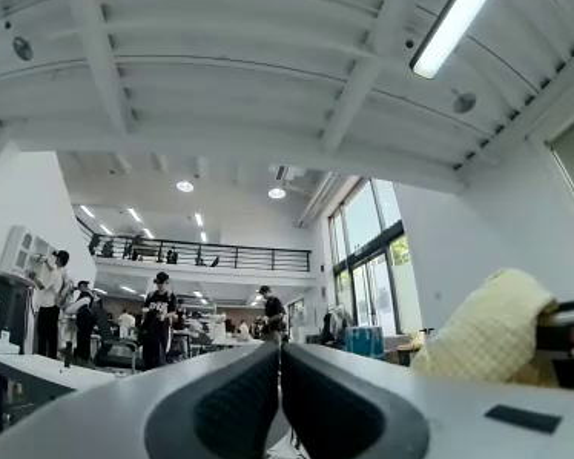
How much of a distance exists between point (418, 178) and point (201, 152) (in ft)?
7.618

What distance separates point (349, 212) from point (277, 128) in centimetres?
467.2

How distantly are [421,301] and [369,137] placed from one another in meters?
2.593

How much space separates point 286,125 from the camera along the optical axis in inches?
81.17

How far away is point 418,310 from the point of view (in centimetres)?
371.4

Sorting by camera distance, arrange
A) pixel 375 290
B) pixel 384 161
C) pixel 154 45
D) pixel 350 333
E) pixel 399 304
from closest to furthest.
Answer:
pixel 154 45, pixel 384 161, pixel 350 333, pixel 399 304, pixel 375 290

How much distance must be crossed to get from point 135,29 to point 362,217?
217.86 inches

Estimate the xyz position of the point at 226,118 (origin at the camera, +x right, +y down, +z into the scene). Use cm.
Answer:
(-55.0, -101.9, 195.9)

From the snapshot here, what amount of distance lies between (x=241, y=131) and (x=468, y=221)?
2922 mm

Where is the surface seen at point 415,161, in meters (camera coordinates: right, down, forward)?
(1.494, -0.779, 2.460)

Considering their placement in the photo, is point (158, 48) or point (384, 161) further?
point (384, 161)

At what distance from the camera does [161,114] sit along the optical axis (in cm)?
182.9

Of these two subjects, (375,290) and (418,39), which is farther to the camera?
(375,290)

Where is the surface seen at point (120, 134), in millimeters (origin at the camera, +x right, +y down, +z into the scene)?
(-1519, -877, 1737)

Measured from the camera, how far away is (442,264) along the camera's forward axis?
2942 mm

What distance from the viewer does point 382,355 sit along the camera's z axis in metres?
3.006

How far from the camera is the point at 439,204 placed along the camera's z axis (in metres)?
3.041

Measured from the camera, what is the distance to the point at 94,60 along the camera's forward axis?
42.96 inches

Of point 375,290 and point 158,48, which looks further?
point 375,290

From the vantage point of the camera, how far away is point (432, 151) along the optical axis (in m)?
2.355

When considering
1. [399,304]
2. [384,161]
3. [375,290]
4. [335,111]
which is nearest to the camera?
[335,111]

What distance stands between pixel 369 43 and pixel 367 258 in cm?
465.3

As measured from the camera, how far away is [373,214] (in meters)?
5.237
